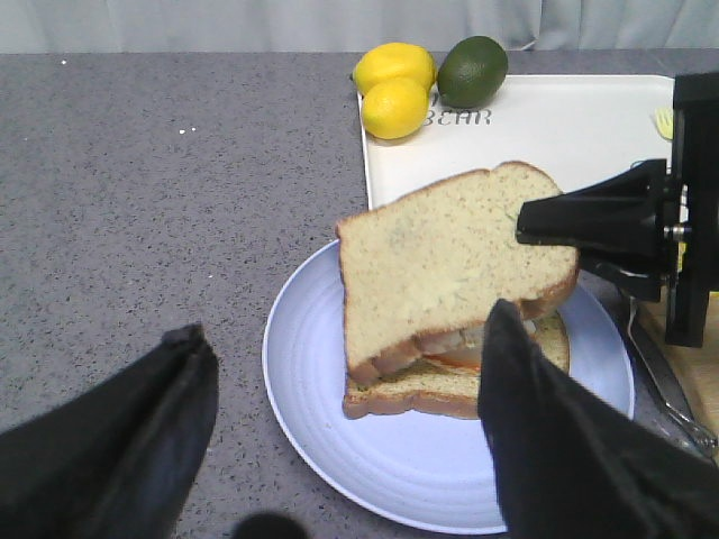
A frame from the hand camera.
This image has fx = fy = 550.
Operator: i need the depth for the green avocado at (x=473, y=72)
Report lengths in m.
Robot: 0.562 m.
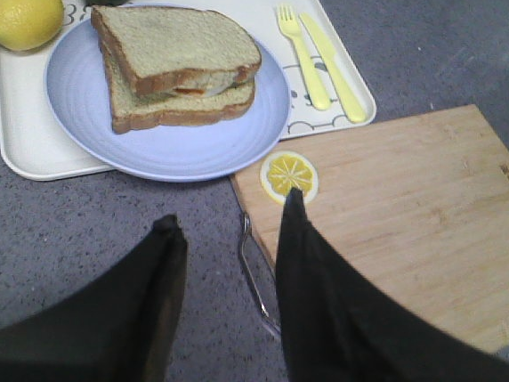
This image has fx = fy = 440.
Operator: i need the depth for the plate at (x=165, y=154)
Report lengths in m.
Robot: 0.388 m.
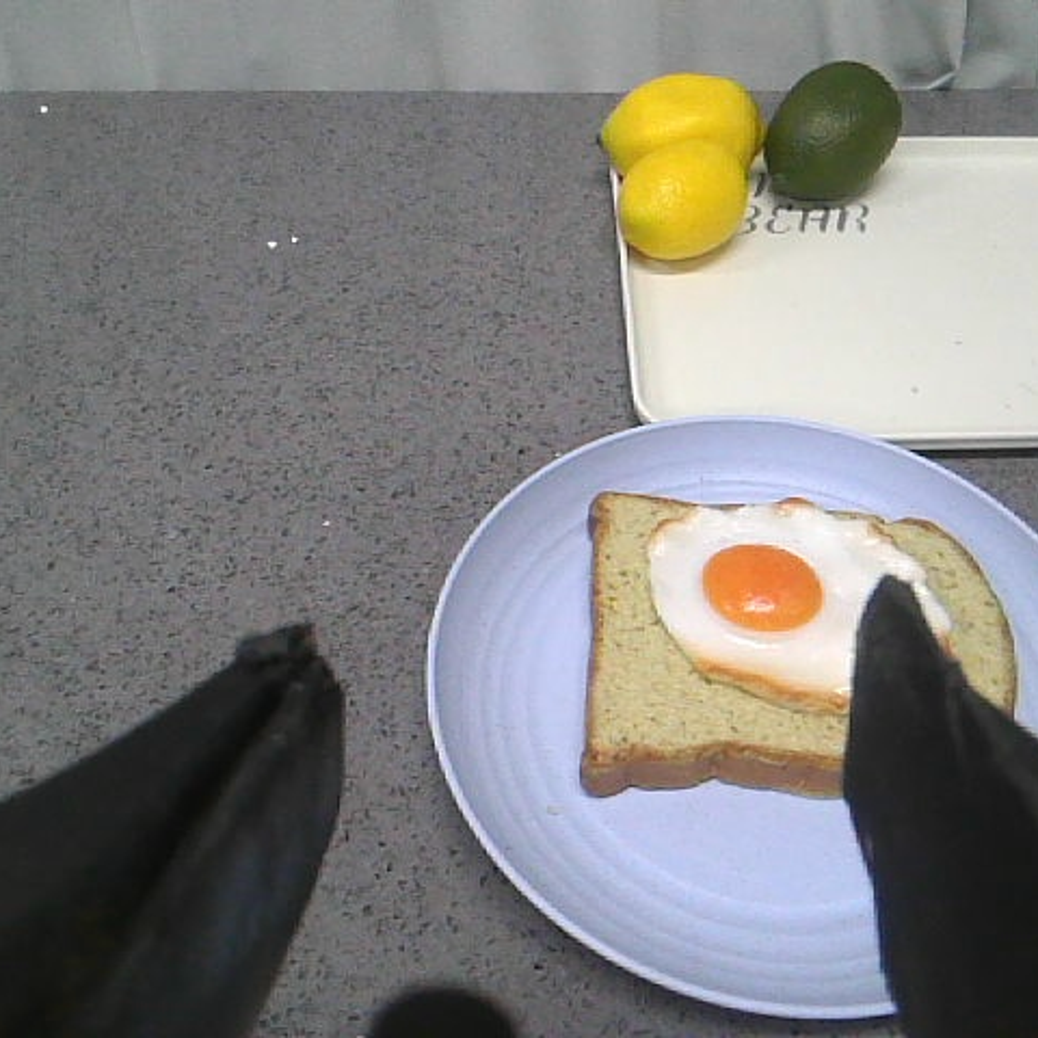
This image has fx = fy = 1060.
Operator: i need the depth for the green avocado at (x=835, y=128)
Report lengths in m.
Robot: 0.563 m.
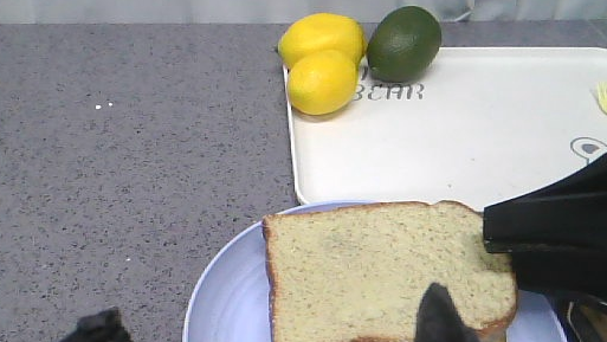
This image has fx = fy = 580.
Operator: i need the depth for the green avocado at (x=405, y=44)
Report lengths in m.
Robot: 0.561 m.
